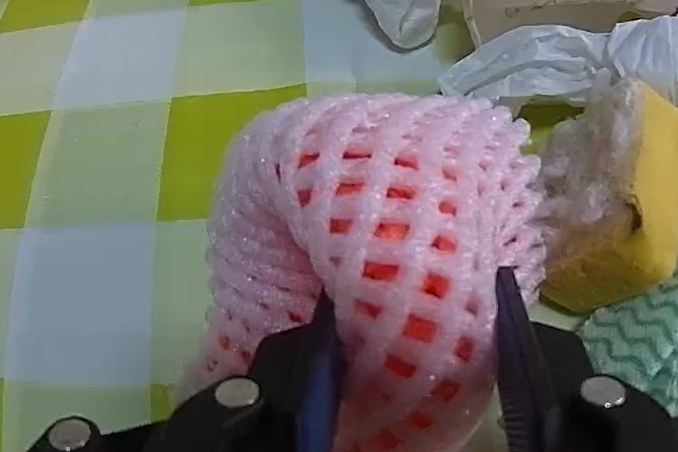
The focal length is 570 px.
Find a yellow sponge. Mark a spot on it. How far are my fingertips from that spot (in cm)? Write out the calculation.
Where the fingertips would meet: pixel (419, 297), depth ≈ 13.1 cm
Yellow sponge: pixel (619, 171), depth ≈ 14.7 cm
Forward = object depth - fingertip depth = 14.7 - 13.1 = 1.6 cm
Right of the fingertips ≈ 5.4 cm
Down from the fingertips ≈ -2.9 cm
Straight-line distance = √(forward² + right² + down²) = √(1.6² + 5.4² + (-2.9)²) = 6.3 cm
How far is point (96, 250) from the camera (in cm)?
17.2
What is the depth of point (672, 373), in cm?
16.1
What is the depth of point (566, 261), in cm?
15.3
